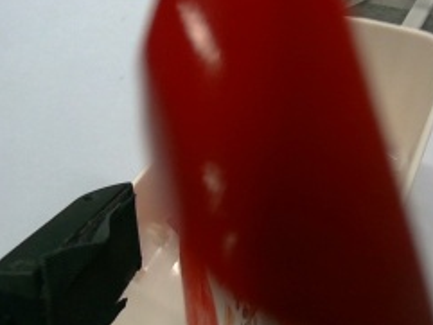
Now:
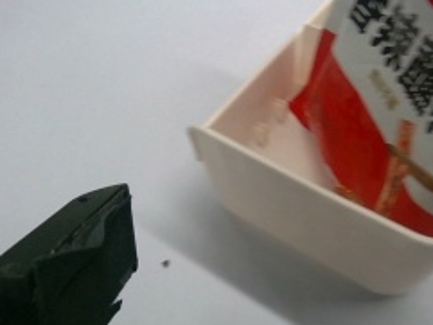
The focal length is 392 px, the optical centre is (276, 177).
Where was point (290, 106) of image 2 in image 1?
[167, 226]
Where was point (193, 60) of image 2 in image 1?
[78, 169]
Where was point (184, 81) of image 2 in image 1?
[65, 197]
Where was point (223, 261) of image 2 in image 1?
out of view
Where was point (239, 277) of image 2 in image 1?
out of view
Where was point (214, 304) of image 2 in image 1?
out of view
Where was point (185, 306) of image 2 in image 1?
out of view
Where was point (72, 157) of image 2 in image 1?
out of view
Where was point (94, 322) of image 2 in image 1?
on the gripper
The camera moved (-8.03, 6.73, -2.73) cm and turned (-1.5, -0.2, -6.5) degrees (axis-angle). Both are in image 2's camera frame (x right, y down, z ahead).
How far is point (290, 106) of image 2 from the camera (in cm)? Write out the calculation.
In image 1: (167, 226)
Lens distortion: small
Corrected for the turn = (167, 226) rotated by (1.5, 0.2, 6.5) degrees = (164, 203)
Shift in x = 164 − 290 = -126 px
Pixels from centre = 164 − 276 = -112 px
Depth = (focal length × move right − pixels from centre × move ahead) ÷ shift = (392 × (-8.03) − (-112) × (-2.73)) ÷ (-126) = (-3147.76 − 305.76) ÷ (-126) = -3453.52 ÷ (-126) = 27.4 cm
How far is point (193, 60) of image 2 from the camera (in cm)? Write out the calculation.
In image 1: (78, 169)
Lens distortion: small
Corrected for the turn = (78, 169) rotated by (1.5, 0.2, 6.5) degrees = (82, 136)
Shift in x = 82 − 193 = -111 px
Pixels from centre = 82 − 276 = -194 px
Depth = (focal length × move right − pixels from centre × move ahead) ÷ shift = (392 × (-8.03) − (-194) × (-2.73)) ÷ (-111) = (-3147.76 − 529.62) ÷ (-111) = -3677.38 ÷ (-111) = 33.1 cm
